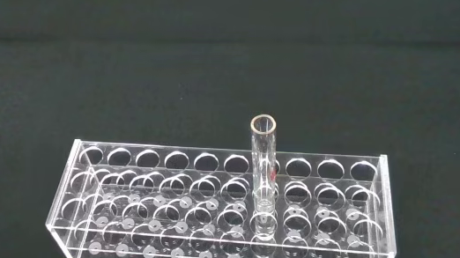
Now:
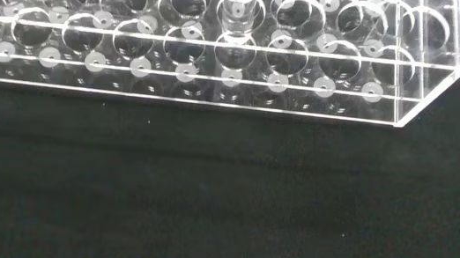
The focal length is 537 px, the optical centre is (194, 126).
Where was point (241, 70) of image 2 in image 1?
[268, 257]
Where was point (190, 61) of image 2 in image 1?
[237, 251]
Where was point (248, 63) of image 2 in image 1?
[272, 253]
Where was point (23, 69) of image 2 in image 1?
out of view
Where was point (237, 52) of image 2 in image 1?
[264, 247]
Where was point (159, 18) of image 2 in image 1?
[216, 225]
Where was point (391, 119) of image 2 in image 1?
out of view
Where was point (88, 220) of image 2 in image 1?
out of view
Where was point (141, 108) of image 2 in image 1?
out of view
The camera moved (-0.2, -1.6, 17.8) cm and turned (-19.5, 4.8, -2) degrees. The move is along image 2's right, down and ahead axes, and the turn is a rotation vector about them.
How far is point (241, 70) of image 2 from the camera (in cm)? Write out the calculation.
In image 1: (268, 257)
Lens distortion: small
Without the rotation = (268, 257) rotated by (19.5, -4.8, 2) degrees = (220, 73)
Disparity in x = 220 - 241 = -21 px
Pixels from centre = 220 - 194 = 26 px
Depth = (focal length × move right - pixels from centre × move ahead) / disparity = (537 × (-0.2) - 26 × 17.8) / (-21) = (-107.4 - 462.8) / (-21) = -570.2 / (-21) = 27.2 cm
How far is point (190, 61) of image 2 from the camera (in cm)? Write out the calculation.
In image 1: (237, 251)
Lens distortion: small
Without the rotation = (237, 251) rotated by (19.5, -4.8, 2) degrees = (190, 66)
Disparity in y = 66 - 61 = 5 px, too small to triangulate
Estimated depth ≈ 27.9 cm
